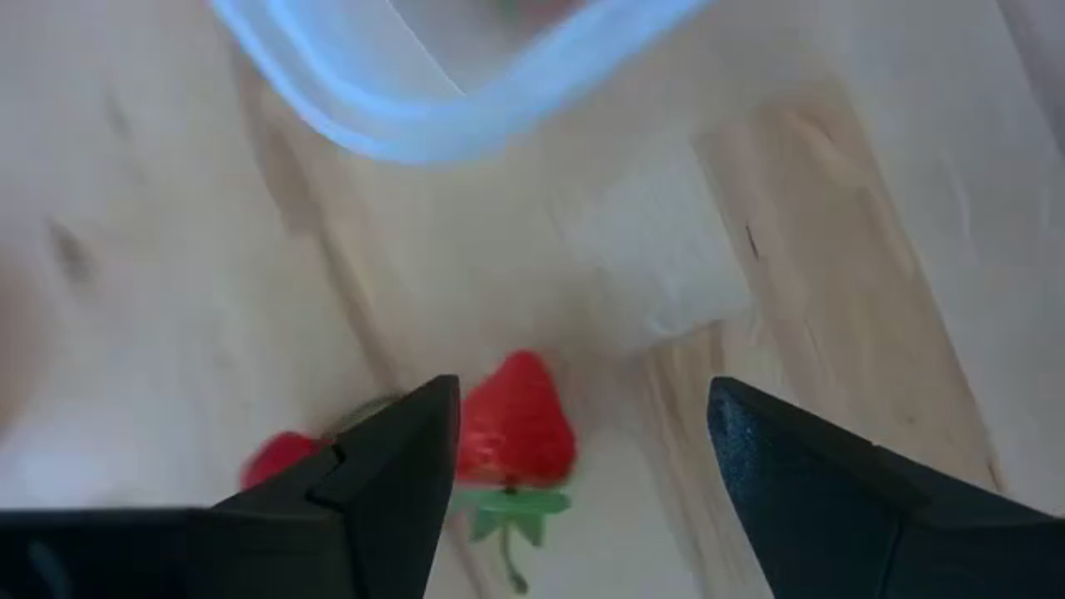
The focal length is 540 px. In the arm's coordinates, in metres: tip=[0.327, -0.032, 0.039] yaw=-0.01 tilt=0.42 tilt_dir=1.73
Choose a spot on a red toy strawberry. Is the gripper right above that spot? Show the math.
Red toy strawberry: pixel (516, 433)
Where the gripper would land: (585, 384)
Offset right in the image ≈ -0.016 m
Offset up in the image ≈ -0.010 m
Image right, in the arm's axes = (cos(yaw), sin(yaw)) = (cos(-0.01), sin(-0.01)) = (1.000, -0.010)
Image up, in the arm's axes = (-sin(yaw), cos(yaw)) = (0.010, 1.000)
Move = offset right · image right + offset up · image up = -0.016 · (1.000, -0.010) + (-0.010) · (0.010, 1.000) = (-0.016, -0.010) m
Target = tip + move = (0.327, -0.032) + (-0.016, -0.010) = (0.311, -0.042) m
Distance to move = √((-0.016)² + (-0.010)²) = 0.019 m
Lined up (within 0.02 m)? 0.019 < 0.02, so yes
